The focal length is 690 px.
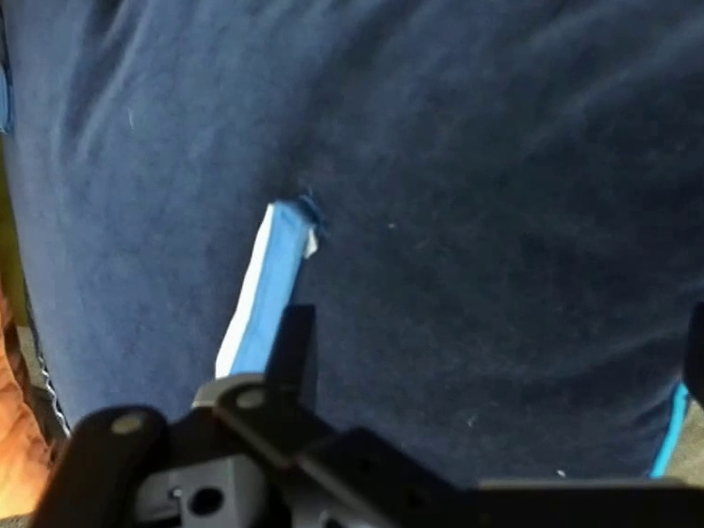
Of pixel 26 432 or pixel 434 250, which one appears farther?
pixel 26 432

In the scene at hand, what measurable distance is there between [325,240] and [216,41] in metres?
0.082

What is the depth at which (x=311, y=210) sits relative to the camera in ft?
0.619

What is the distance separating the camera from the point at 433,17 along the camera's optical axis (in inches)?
6.90

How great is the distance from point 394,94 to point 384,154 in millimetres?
16

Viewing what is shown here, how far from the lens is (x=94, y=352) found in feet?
0.933

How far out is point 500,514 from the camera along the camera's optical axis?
0.266 ft

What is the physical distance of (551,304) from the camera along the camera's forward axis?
0.166m

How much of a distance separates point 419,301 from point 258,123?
0.072m

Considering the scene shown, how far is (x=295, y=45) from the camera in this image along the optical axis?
19.9 cm

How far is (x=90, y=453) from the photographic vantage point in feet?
0.340

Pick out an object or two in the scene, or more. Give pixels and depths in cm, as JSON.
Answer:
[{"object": "navy pillow", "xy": [475, 139], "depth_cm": 16.4}]

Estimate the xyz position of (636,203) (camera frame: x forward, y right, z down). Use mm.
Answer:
(153, 64, -14)

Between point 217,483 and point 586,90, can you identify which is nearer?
point 217,483

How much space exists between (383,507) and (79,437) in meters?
0.052

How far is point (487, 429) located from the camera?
0.607 ft

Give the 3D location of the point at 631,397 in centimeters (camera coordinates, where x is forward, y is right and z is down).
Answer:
(17.2, 7.0, 3.3)

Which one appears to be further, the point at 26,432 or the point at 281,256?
the point at 26,432
